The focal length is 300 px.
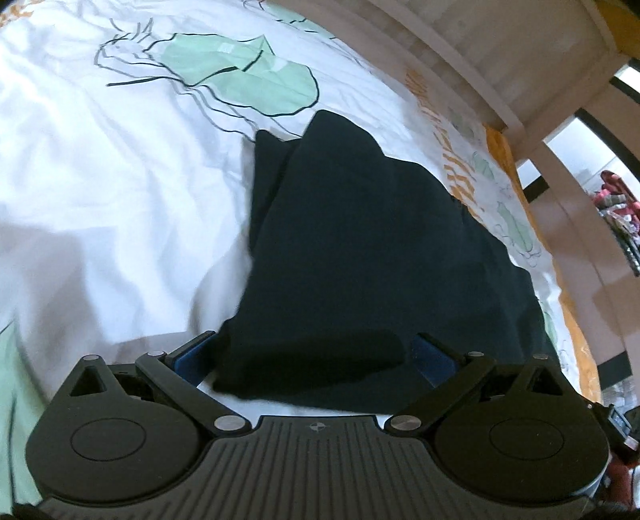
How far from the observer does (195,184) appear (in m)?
0.155

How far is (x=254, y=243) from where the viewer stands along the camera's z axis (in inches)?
6.27

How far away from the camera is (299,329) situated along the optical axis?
0.458ft

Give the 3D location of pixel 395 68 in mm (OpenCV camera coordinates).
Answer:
(233, -615, 737)

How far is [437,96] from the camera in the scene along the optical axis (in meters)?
0.859

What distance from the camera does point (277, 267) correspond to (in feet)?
0.499

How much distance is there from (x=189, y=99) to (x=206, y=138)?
0.050m

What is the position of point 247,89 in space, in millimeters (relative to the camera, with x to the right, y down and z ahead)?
(-71, -179, 251)

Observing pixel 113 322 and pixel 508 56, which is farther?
pixel 508 56

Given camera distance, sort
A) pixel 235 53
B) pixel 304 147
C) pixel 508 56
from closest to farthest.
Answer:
pixel 304 147
pixel 235 53
pixel 508 56

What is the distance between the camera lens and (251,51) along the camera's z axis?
0.310 metres

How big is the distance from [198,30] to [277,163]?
0.991 ft

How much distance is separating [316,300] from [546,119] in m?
1.418

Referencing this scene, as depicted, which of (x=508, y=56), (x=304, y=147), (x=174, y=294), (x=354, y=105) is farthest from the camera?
(x=508, y=56)

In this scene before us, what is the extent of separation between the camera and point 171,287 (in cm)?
12.1

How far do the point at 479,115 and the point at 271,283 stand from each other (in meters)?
1.301

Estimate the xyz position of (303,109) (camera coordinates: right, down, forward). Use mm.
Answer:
(-17, -178, 296)

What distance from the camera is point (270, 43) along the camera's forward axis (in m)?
0.352

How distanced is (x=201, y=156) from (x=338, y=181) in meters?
0.096

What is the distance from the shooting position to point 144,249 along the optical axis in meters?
0.122

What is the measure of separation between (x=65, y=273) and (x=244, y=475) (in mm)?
111

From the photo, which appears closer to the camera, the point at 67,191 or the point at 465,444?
the point at 465,444
